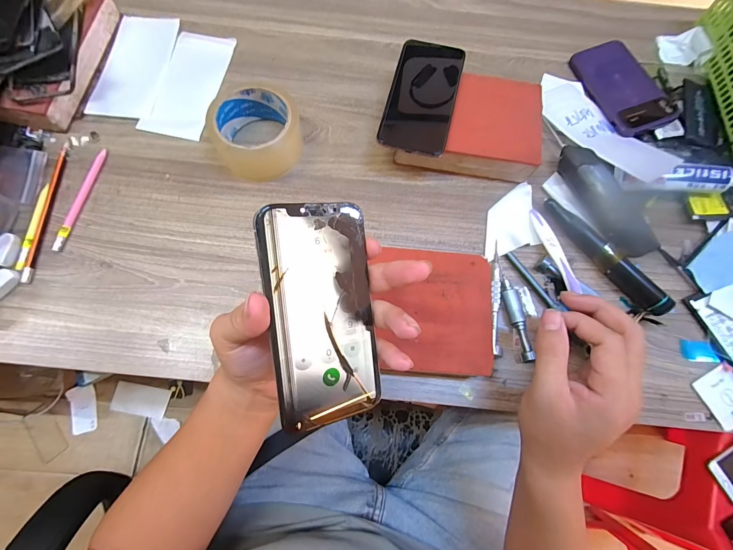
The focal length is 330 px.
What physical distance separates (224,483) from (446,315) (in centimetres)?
25.2

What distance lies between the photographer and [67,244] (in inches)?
13.96

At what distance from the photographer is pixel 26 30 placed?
36.2 centimetres

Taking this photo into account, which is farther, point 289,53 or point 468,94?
point 289,53

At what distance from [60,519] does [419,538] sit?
41.7cm

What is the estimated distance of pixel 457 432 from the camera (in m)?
0.508

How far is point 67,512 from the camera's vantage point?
379mm

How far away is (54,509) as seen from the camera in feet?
1.252

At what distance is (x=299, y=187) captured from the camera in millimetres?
387

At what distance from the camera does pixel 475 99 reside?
38.3cm

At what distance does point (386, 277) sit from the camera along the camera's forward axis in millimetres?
218

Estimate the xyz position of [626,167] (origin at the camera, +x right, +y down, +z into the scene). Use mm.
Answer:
(305, -126, 387)

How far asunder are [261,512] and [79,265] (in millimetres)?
353

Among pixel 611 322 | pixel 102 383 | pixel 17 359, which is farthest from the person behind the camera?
pixel 102 383

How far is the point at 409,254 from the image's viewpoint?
0.327m

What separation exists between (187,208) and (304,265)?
24.6 centimetres

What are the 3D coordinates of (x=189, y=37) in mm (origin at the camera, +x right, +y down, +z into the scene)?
(-235, -317, 442)

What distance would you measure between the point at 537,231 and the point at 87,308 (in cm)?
48.5

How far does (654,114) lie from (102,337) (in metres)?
0.674

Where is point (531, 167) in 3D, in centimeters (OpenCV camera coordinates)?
(18.5, -11.9, 36.9)

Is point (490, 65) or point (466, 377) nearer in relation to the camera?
point (466, 377)

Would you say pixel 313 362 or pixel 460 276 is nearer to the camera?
pixel 313 362

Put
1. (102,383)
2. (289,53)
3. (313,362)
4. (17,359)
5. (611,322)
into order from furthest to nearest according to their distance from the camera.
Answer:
(102,383) → (289,53) → (17,359) → (611,322) → (313,362)
